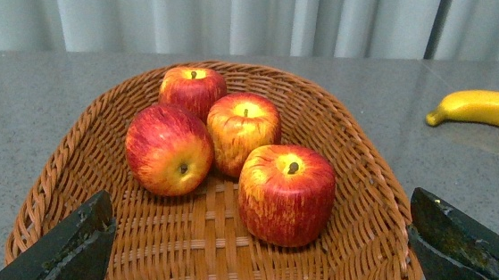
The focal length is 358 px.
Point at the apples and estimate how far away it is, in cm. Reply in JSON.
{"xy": [286, 195], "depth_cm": 22.9}
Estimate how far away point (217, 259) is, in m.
0.25
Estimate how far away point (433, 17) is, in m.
0.60
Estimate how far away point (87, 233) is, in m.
0.08
